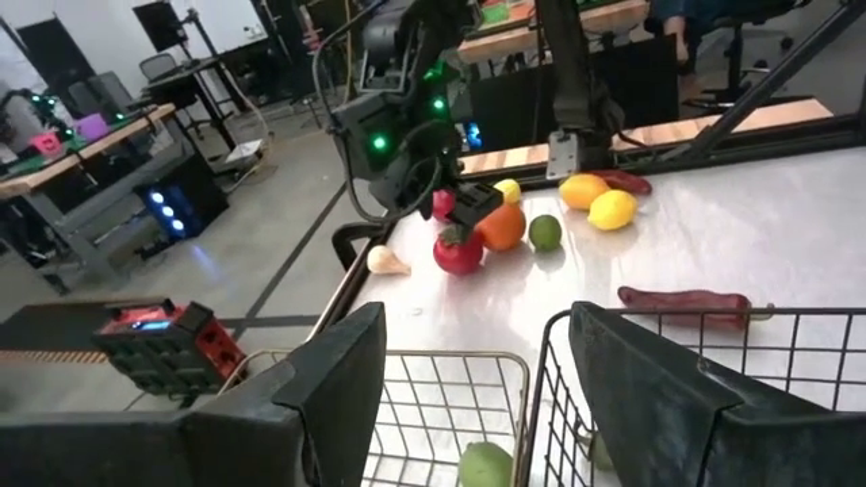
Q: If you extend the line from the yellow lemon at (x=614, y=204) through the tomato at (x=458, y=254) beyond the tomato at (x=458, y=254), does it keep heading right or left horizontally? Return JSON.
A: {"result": "left"}
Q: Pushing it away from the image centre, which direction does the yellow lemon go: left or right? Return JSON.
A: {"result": "right"}
